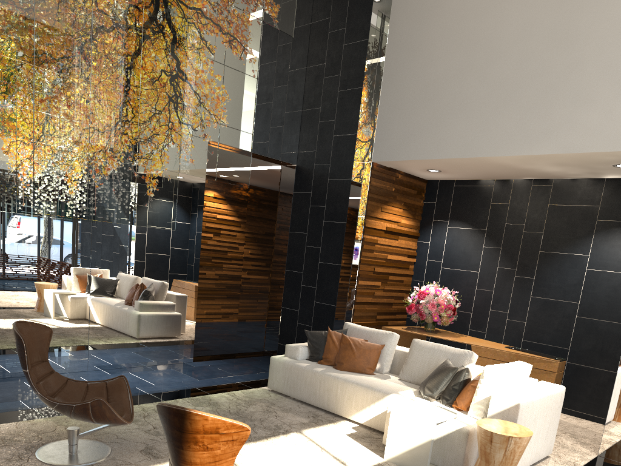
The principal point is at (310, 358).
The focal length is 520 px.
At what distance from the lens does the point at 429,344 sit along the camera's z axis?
17.2 feet

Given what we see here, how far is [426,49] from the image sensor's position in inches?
236

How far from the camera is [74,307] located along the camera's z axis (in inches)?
224

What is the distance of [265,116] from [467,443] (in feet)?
17.0

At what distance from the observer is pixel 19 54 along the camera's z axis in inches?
159

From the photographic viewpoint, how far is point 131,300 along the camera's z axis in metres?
6.14

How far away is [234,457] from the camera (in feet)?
7.18

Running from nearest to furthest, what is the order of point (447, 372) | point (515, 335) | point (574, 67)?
1. point (447, 372)
2. point (574, 67)
3. point (515, 335)

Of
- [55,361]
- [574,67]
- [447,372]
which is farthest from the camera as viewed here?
[55,361]

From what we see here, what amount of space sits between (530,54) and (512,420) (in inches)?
148

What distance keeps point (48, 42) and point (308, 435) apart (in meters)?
3.84

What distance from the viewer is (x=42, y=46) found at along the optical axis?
414 centimetres

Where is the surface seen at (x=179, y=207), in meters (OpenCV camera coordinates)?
(-1.59, -1.83, 6.32)

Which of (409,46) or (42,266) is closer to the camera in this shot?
(42,266)

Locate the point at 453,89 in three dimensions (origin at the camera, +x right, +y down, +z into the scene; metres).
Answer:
(1.59, -2.98, 5.79)

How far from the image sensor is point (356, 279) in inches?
272

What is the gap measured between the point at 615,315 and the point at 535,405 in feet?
8.65

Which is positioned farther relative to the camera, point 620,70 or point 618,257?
point 618,257

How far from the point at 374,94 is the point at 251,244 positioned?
495cm

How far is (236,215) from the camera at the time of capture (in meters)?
10.5

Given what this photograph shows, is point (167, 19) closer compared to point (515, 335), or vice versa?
point (167, 19)

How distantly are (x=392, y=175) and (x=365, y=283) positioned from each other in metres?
1.46

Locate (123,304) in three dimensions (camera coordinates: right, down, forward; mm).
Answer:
(-2174, -632, 6076)
